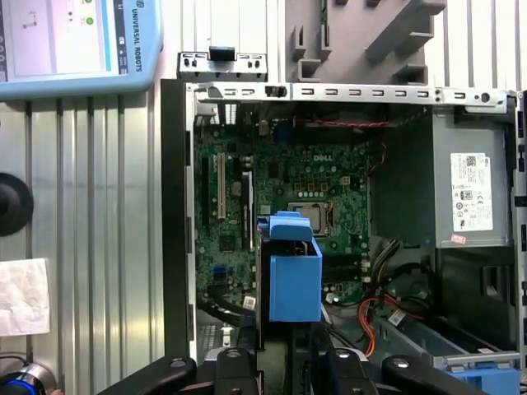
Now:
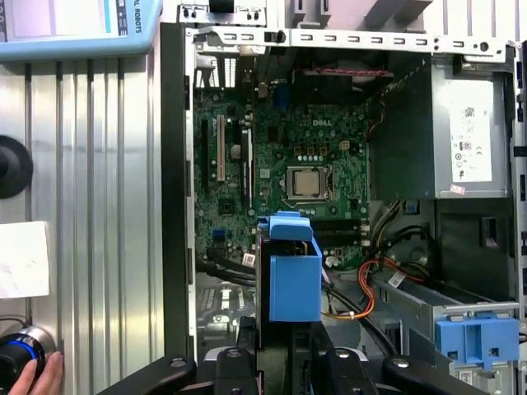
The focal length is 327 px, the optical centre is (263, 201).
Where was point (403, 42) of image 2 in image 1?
[404, 94]
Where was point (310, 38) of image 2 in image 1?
[311, 92]
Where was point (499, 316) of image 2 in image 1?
[500, 366]
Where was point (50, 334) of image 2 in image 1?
[51, 370]
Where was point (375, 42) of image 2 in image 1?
[377, 95]
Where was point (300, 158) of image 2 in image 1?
[300, 194]
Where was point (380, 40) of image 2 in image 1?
[381, 93]
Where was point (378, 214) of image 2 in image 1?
[378, 249]
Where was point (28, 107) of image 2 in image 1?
[28, 144]
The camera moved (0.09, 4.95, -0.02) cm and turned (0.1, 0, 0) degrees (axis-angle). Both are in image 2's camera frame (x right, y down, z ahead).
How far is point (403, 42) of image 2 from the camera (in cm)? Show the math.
In image 1: (404, 94)
Lens distortion: small
Corrected for the turn = (404, 94) rotated by (-0.1, 0, 0) degrees = (404, 95)
Parallax in y = 95 − 42 = 53 px
Pixels from centre = 95 − 201 = -106 px
Depth = (focal length × move down − pixels from centre × move ahead) / parallax = (327 × 4.95 − (-106) × (-0.02)) / 53 = (1618.65 − 2.12) / 53 = 1616.53 / 53 = 30.5 cm
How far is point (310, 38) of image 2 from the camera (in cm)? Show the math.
In image 1: (311, 92)
Lens distortion: small
Corrected for the turn = (311, 92) rotated by (-0.1, 0, 0) degrees = (311, 93)
Parallax in y = 93 − 38 = 55 px
Pixels from centre = 93 − 201 = -108 px
Depth = (focal length × move down − pixels from centre × move ahead) / parallax = (327 × 4.95 − (-108) × (-0.02)) / 55 = (1618.65 − 2.16) / 55 = 1616.49 / 55 = 29.4 cm
